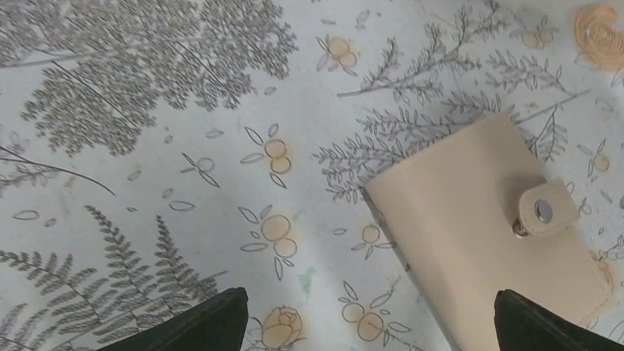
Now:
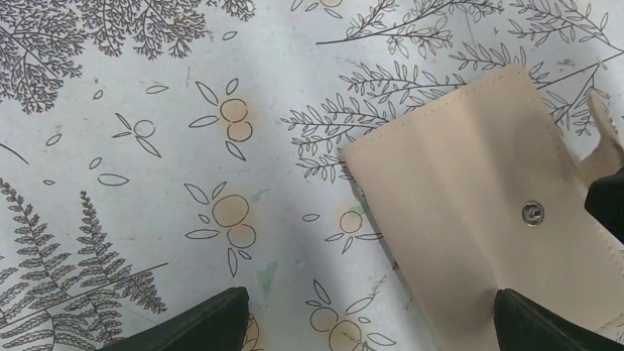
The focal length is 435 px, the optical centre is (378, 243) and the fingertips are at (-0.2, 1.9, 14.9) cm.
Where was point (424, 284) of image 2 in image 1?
[434, 284]
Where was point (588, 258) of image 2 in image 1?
[568, 262]
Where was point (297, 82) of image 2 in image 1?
[324, 125]
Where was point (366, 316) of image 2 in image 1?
[386, 309]
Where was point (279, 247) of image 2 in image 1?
[315, 256]
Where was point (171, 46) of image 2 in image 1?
[225, 100]
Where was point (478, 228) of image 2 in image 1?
[478, 239]
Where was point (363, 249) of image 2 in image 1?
[381, 255]
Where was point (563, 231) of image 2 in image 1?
[547, 241]
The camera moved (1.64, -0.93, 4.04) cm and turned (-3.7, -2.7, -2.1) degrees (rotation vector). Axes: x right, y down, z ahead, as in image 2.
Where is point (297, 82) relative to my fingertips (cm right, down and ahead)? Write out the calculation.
Same point in image 1: (324, 125)
Lens distortion: small
Without the rotation = (324, 125) rotated by (3.7, 2.7, 2.1) degrees = (349, 93)
Shift in x = 349 - 297 = 52 px
Pixels from centre = 349 - 378 = -29 px
Depth = (focal length * move right - pixels from centre * move ahead) / shift = (435 * 1.64 - (-29) * 4.04) / 52 = (713.4 - (-117.16)) / 52 = 830.56 / 52 = 16.0 cm
Right of the camera = (x - centre x) * depth / focal length = (297 - 378) * 16.0 / 435 = -3.0 cm
Down from the camera = (y - centre y) * depth / focal length = (82 - 243) * 16.0 / 435 = -5.9 cm
From the fingertips = (right, down, depth) - fingertips = (-3.0, -5.9, 16.0) - (-0.2, 1.9, 14.9) = (-2.8, -7.8, 1.1) cm
If I closed now, would that point be between the fingertips? no
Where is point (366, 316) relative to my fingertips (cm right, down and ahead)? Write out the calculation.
Same point in image 1: (386, 309)
Lens distortion: small
Without the rotation = (386, 309) rotated by (3.7, 2.7, 2.1) degrees = (405, 281)
Shift in x = 405 - 366 = 39 px
Pixels from centre = 405 - 378 = 27 px
Depth = (focal length * move right - pixels from centre * move ahead) / shift = (435 * 1.64 - 27 * 4.04) / 39 = (713.4 - 109.08) / 39 = 604.32 / 39 = 15.5 cm
Right of the camera = (x - centre x) * depth / focal length = (366 - 378) * 15.5 / 435 = -0.4 cm
Down from the camera = (y - centre y) * depth / focal length = (316 - 243) * 15.5 / 435 = 2.6 cm
From the fingertips = (right, down, depth) - fingertips = (-0.4, 2.6, 15.5) - (-0.2, 1.9, 14.9) = (-0.2, 0.7, 0.6) cm
If I closed now, would that point be between the fingertips? yes
